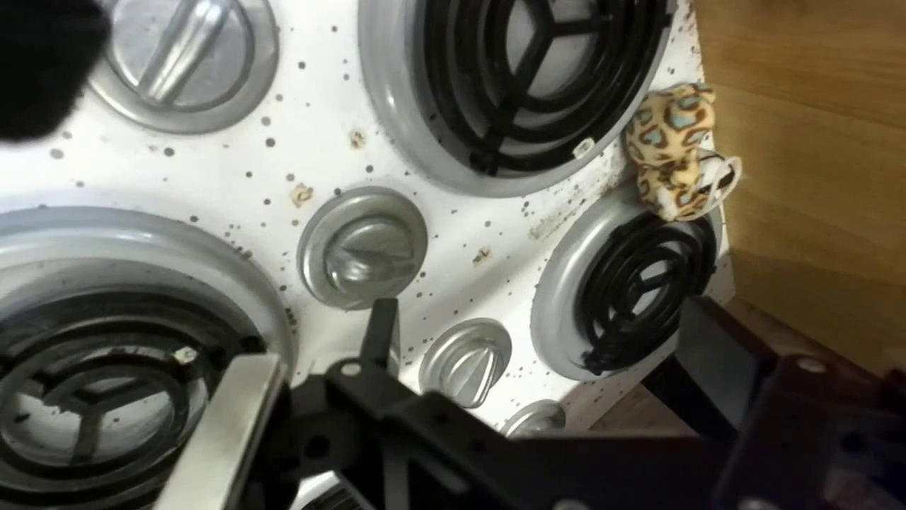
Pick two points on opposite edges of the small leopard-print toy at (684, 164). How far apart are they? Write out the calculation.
True span ≈ 6.0 cm
Edge pixels: (655, 91), (705, 214)
Apparent span = √((705 − 655)² + (214 − 91)²) = 133 px
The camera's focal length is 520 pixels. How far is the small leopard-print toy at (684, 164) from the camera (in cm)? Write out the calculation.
Depth = focal length × true span ÷ apparent span = 520 × 6.0 ÷ 133 = 23.5 cm
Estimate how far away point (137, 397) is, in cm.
17.4
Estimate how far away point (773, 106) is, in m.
0.23
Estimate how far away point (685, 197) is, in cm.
22.9
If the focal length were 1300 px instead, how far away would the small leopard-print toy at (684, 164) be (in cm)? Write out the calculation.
Depth = focal length × true span ÷ apparent span = 1300 × 6.0 ÷ 133 = 58.6 cm
